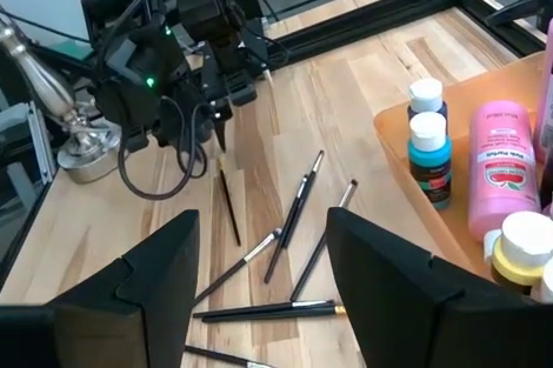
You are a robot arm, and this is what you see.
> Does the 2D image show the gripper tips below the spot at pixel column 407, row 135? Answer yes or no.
Yes.
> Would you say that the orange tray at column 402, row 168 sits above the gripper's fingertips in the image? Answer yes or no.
Yes.
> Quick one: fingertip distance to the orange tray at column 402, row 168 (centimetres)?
26.3 cm.
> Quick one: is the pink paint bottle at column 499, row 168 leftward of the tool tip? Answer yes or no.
No.
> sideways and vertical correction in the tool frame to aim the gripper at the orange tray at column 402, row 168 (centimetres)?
Right 13.7 cm, down 7.2 cm.
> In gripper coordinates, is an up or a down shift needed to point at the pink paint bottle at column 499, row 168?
Down.
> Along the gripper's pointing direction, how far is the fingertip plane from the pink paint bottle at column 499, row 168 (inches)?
7.6 in.
